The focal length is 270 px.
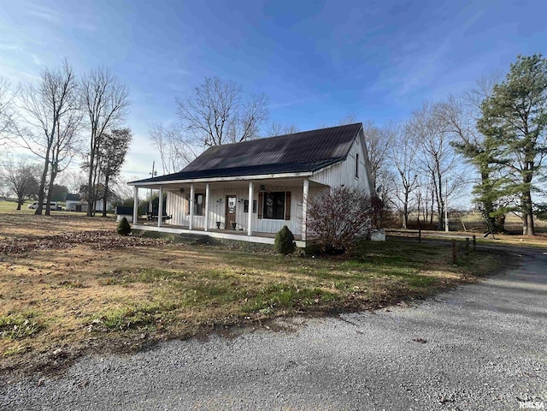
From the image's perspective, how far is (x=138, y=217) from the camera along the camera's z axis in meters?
30.1

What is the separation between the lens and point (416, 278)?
7035 millimetres

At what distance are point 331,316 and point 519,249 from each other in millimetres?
17217

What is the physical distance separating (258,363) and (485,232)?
33012 mm

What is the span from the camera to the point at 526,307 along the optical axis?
504 cm

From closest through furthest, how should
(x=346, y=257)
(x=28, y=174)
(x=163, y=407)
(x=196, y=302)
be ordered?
(x=163, y=407)
(x=196, y=302)
(x=346, y=257)
(x=28, y=174)

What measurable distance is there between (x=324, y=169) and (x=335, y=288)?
6246 mm

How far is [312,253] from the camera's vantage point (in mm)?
10234

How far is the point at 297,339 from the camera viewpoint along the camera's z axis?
11.3ft

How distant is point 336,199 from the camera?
31.1ft

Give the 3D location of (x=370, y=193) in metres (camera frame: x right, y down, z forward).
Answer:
(6.71, -0.86, 18.48)

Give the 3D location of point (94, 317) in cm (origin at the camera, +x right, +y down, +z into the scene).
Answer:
(-260, 162, 388)

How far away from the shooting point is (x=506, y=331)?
3.89 m

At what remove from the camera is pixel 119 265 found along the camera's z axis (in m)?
7.58

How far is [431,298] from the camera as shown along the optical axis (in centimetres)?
548

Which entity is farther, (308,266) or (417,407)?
(308,266)

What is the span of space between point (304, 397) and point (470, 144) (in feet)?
102

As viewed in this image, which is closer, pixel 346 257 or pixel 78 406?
pixel 78 406

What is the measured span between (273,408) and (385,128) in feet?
124

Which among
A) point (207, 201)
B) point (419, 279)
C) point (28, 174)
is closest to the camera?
point (419, 279)

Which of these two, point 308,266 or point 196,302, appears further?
point 308,266

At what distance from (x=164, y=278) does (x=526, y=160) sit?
29.0 m

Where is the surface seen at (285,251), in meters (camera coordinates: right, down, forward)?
(0.43, 1.70, 9.96)
